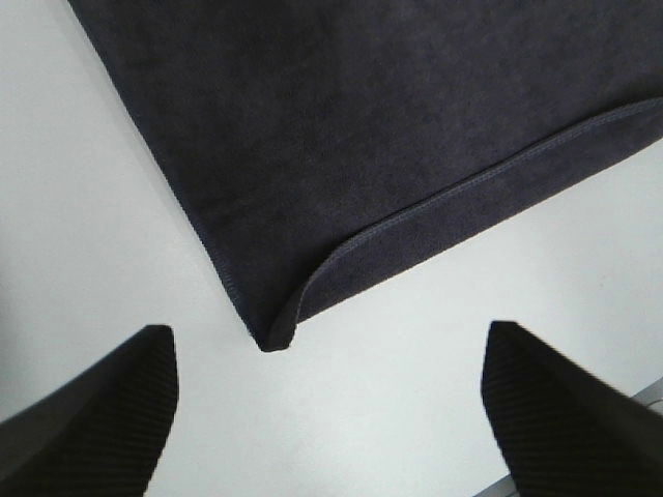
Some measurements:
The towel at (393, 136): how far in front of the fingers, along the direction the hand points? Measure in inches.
7.4 inches forward.
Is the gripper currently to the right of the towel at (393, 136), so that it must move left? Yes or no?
No
